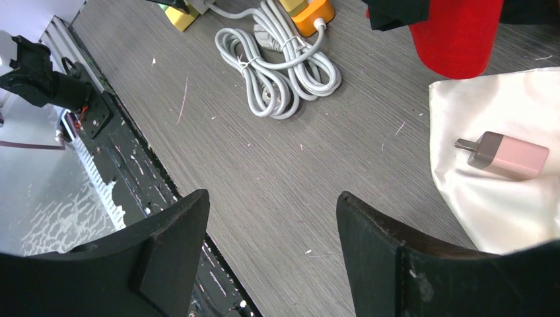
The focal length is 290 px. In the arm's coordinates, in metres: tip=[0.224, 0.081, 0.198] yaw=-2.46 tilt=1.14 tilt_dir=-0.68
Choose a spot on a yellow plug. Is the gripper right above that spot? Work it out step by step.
Yellow plug: at (306, 19)
Going straight down, the gripper lands at: (342, 213)
Gap right in the picture ≈ -0.024 m
Gap up in the picture ≈ 0.232 m
Picture right, in the arm's axes = (cos(yaw), sin(yaw)) = (cos(-2.46), sin(-2.46)) = (-0.777, -0.630)
Picture up, in the arm's axes = (-sin(yaw), cos(yaw)) = (0.630, -0.777)
Move = gap right × picture right + gap up × picture up = -0.024 × (-0.777, -0.630) + 0.232 × (0.630, -0.777) = (0.165, -0.165) m
Goal = tip + move = (0.224, 0.081) + (0.165, -0.165) = (0.389, -0.084) m
Length of the move = √(0.165² + (-0.165)²) = 0.233 m
Lined up (within 0.02 m)? 0.233 ≥ 0.02, so no
